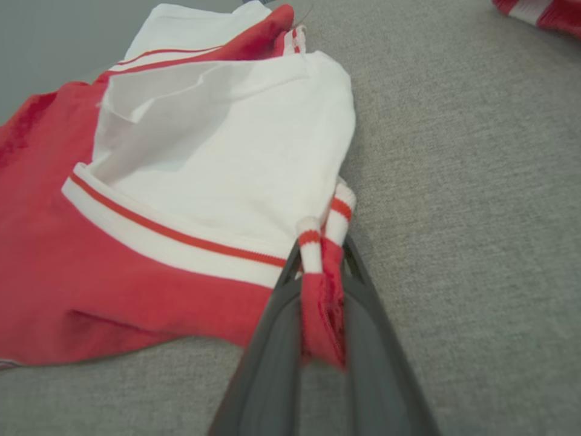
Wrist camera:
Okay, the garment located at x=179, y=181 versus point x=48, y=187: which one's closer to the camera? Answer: garment located at x=179, y=181
